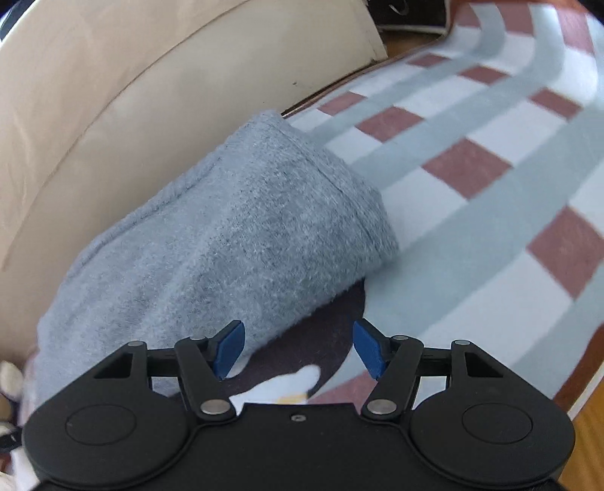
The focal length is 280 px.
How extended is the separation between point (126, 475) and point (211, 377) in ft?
0.132

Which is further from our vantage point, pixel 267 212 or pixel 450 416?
pixel 267 212

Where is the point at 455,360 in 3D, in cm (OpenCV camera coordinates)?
(5.3, 3.1, 8.0)

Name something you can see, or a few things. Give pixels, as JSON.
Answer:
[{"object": "checked rug", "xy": [490, 181]}, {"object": "beige sofa", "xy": [113, 94]}, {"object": "dark cloth", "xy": [325, 332]}]

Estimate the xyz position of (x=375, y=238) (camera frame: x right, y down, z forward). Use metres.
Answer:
(0.054, -0.020, 0.189)

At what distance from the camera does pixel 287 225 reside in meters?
0.200

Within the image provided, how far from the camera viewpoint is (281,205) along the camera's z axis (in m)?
0.205

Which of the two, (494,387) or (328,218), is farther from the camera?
(328,218)

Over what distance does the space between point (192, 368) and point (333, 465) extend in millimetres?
51

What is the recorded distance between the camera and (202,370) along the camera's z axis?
0.247 feet

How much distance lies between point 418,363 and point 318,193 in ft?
0.480

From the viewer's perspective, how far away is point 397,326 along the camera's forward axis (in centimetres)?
18.3

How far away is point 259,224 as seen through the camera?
0.204 metres

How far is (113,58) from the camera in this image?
0.931 feet

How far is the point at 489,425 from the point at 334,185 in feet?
0.600

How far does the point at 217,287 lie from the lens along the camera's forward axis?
0.206 m

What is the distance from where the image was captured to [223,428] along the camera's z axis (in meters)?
0.050

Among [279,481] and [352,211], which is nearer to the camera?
[279,481]
